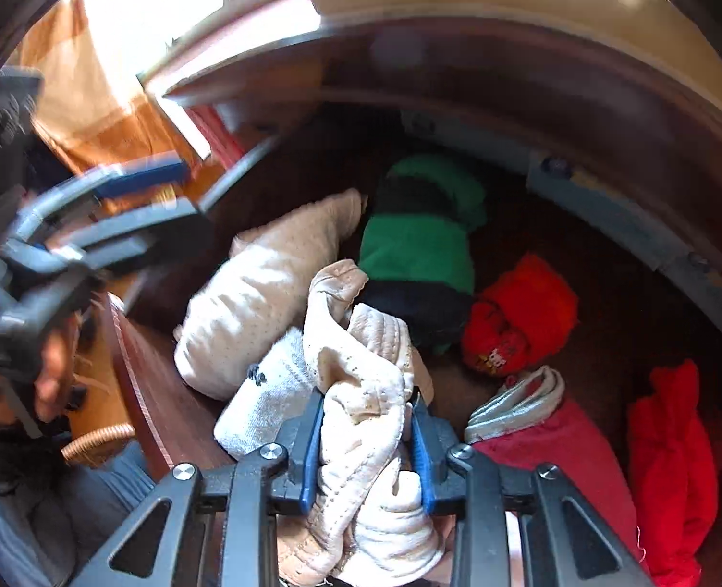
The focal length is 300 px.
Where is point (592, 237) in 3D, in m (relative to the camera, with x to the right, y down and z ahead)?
(0.152, -0.041, 0.149)

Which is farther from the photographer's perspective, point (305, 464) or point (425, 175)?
point (425, 175)

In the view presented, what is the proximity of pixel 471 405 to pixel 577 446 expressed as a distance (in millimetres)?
57

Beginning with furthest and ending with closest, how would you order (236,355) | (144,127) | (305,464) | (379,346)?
(144,127) > (236,355) > (379,346) > (305,464)

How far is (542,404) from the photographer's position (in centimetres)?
10.1

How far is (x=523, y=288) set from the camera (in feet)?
0.415

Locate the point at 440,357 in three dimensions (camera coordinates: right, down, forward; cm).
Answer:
(4.1, 3.2, 14.5)

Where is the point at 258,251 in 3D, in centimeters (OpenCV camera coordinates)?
(-5.3, -2.3, 14.8)

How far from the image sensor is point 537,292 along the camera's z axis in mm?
124

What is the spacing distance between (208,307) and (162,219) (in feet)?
0.222

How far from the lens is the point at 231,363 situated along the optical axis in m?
0.129

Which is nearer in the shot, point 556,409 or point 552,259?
point 556,409

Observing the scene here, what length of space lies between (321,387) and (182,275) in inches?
5.24

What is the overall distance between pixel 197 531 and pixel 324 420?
0.050 meters

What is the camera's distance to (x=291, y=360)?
0.114m

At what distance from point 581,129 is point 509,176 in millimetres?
133

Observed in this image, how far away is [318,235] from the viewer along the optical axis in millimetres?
160

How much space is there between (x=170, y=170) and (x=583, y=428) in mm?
237

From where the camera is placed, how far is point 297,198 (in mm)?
202

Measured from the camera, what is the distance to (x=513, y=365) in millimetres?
122

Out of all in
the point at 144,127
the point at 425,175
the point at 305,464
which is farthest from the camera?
the point at 144,127

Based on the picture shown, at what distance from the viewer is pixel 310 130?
0.181m

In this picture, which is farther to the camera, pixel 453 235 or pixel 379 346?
pixel 453 235
